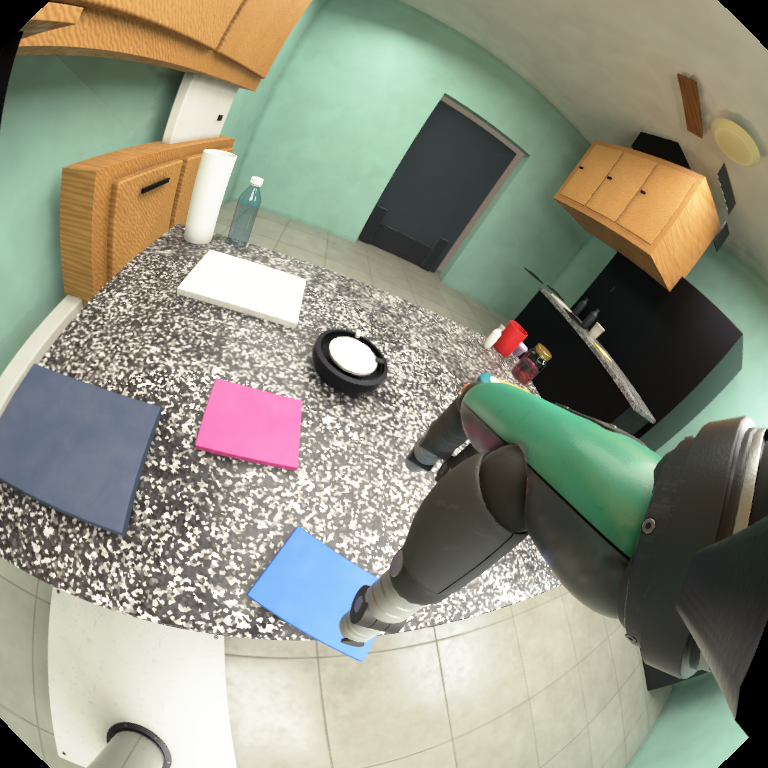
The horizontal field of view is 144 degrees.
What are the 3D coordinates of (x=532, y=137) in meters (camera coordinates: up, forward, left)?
(2.960, 2.530, -1.783)

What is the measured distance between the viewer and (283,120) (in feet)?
7.399

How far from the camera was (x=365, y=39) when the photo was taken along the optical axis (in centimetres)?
166.0

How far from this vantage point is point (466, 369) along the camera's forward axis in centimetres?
77.4

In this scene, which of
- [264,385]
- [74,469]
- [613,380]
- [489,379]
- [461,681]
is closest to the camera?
[74,469]

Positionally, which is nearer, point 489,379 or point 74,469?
point 74,469

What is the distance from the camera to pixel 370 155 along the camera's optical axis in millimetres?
2698

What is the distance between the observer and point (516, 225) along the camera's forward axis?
3429 mm

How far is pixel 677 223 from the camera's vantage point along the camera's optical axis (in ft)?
4.142

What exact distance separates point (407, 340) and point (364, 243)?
11.077 feet

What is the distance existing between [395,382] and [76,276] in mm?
1200

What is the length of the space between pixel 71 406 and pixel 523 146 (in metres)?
4.267

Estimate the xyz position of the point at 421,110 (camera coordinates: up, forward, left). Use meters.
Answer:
(2.922, 2.338, -0.401)

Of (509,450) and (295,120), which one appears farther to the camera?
(295,120)

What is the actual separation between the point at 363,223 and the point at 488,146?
74.59 inches

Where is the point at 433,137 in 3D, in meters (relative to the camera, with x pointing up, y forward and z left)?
(2.884, 2.744, -0.579)

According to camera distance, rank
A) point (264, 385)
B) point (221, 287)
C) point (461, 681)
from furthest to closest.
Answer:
1. point (461, 681)
2. point (221, 287)
3. point (264, 385)

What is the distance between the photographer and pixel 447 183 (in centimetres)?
319.2

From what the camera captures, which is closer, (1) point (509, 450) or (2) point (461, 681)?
(1) point (509, 450)

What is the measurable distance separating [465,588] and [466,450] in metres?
0.300

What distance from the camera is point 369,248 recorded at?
3574mm

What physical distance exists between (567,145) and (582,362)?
3.051 m

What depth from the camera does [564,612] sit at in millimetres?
1260
